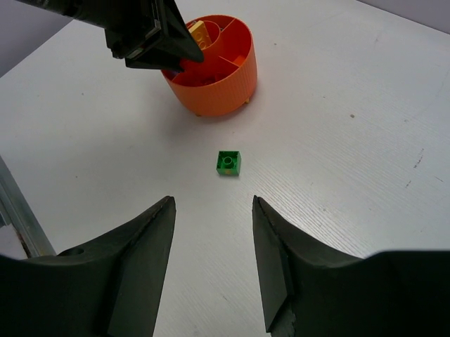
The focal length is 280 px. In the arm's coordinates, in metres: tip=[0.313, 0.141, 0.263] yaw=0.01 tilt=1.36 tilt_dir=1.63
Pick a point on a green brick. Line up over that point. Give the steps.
Green brick: at (228, 163)
Where the gripper would land: (258, 267)
Error right in the picture ≈ -0.037 m
Error up in the picture ≈ 0.144 m
Picture right, in the arm's axes = (cos(yaw), sin(yaw)) = (cos(0.01), sin(0.01)) = (1.000, 0.010)
Picture up, in the arm's axes = (-sin(yaw), cos(yaw)) = (-0.010, 1.000)
Move = error right × picture right + error up × picture up = -0.037 × (1.000, 0.010) + 0.144 × (-0.010, 1.000) = (-0.038, 0.144) m
Target = tip + move = (0.313, 0.141) + (-0.038, 0.144) = (0.275, 0.285) m
Distance to move = √((-0.038)² + 0.144²) = 0.149 m
Already lined up (within 0.02 m)? 0.149 ≥ 0.02, so no
